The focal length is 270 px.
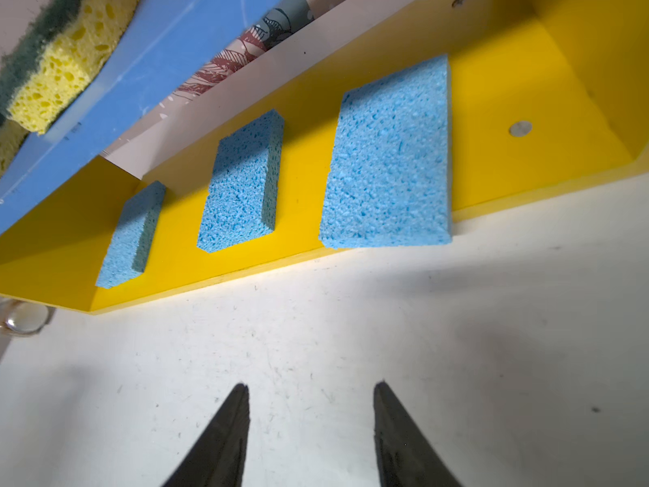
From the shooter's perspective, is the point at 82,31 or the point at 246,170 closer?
the point at 82,31

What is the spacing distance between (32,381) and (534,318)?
1.880 feet

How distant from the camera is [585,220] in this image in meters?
0.133

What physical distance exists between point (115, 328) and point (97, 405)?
0.073m

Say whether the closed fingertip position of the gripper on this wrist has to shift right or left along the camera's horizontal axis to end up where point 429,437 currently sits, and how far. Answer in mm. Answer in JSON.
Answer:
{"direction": "right", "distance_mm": 54}

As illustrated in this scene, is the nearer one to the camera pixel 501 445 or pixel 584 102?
pixel 501 445

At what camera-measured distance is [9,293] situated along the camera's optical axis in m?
0.271

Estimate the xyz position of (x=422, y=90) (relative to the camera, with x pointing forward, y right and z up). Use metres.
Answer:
(0.176, 0.062, 0.091)

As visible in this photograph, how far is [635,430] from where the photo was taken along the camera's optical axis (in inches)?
4.05

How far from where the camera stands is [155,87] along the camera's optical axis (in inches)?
3.38

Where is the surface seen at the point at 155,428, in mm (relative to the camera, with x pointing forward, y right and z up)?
(215, -136, -139)

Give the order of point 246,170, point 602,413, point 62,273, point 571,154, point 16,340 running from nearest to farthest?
point 602,413 → point 571,154 → point 246,170 → point 62,273 → point 16,340

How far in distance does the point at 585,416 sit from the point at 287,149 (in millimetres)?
235

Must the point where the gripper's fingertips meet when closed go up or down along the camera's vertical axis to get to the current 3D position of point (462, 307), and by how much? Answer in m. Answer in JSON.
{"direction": "up", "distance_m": 0.019}

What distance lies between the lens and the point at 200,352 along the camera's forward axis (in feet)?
0.732

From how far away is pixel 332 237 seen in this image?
0.169 m

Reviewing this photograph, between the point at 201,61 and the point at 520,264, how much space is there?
0.514ft

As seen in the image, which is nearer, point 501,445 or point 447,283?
point 501,445

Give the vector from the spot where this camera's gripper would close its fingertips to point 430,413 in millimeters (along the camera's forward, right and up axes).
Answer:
(38, 56, -26)

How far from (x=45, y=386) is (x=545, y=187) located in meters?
0.545

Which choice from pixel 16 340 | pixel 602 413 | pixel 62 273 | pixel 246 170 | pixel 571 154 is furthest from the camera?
pixel 16 340

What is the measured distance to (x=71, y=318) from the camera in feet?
1.240

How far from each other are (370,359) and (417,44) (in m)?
0.220

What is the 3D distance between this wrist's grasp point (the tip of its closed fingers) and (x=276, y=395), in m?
0.093

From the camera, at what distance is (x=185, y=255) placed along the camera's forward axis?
266 millimetres

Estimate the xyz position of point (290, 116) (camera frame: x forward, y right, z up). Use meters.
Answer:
(0.263, -0.033, 0.116)

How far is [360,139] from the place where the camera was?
0.188 m
